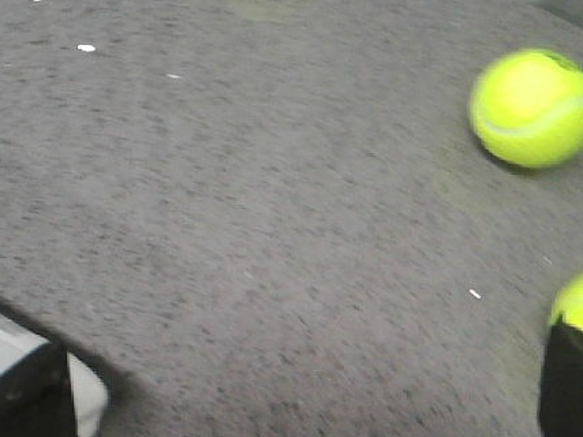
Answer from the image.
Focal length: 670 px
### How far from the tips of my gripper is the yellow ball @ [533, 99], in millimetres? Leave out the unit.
295

